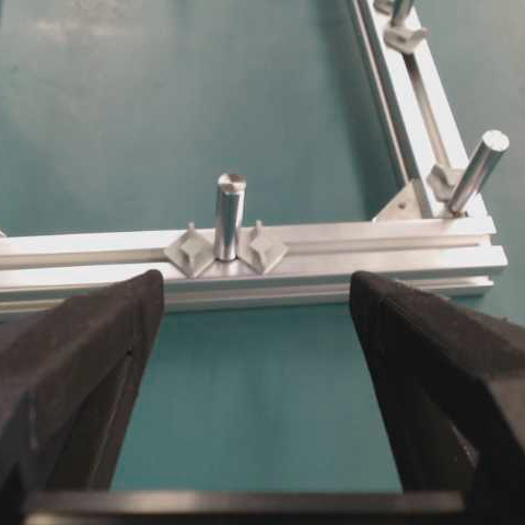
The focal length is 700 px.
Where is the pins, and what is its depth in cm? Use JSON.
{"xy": [228, 214], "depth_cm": 30.0}
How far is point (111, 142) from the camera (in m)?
0.405
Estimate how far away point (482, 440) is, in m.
0.089
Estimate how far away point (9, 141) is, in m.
0.400
